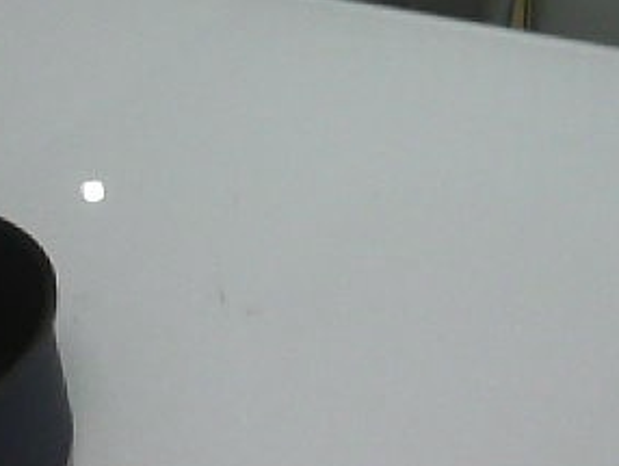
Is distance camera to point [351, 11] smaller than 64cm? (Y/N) N
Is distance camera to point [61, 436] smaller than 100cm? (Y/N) Y
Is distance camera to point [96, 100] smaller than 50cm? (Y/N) N
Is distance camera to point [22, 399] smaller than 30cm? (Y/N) N
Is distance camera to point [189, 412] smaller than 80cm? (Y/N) Y
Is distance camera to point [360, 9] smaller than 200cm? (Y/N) Y
